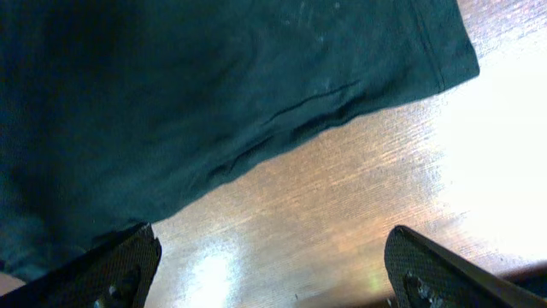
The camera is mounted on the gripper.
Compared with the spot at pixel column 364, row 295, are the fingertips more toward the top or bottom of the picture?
Top
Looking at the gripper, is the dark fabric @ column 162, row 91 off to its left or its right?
Left
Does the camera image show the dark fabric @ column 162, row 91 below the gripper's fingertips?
No
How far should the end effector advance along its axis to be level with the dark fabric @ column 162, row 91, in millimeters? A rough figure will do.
156 mm
